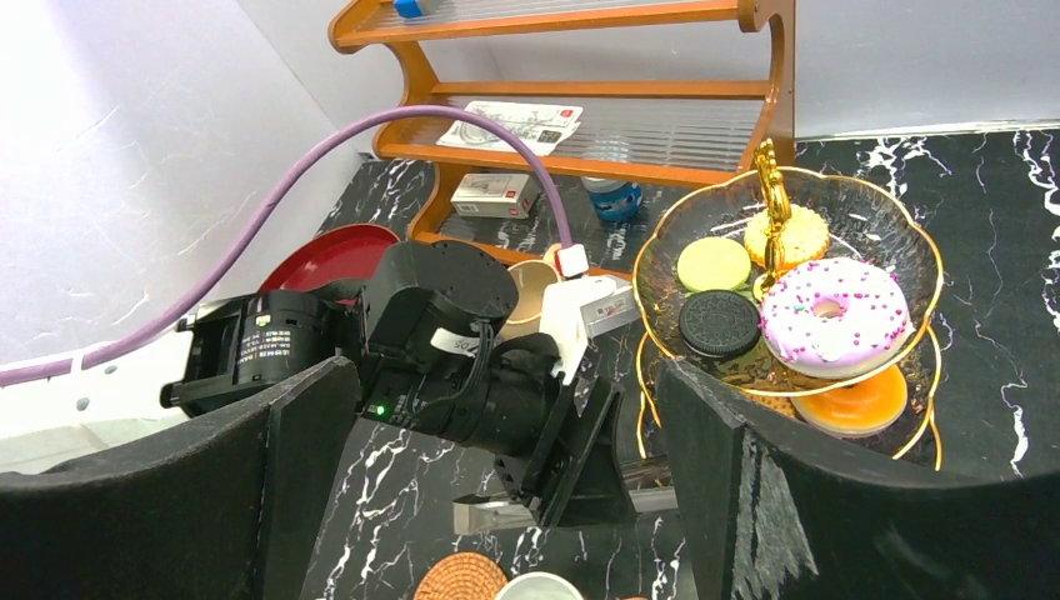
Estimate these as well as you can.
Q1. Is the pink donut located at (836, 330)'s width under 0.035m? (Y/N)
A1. N

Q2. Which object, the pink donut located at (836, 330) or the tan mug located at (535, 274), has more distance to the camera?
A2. The tan mug

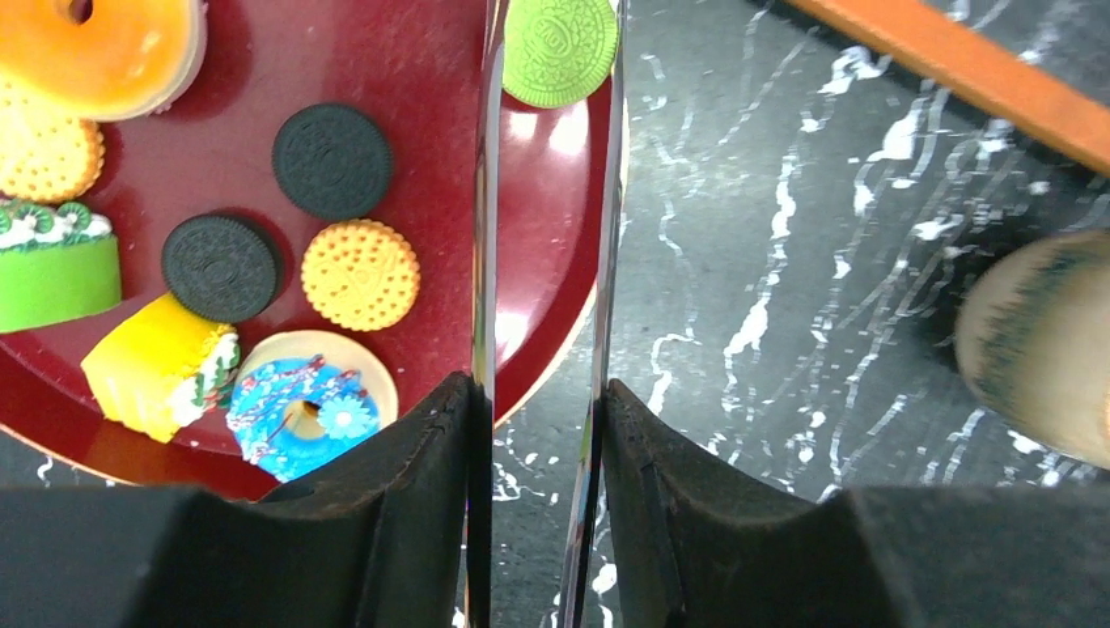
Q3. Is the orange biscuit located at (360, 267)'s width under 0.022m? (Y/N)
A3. N

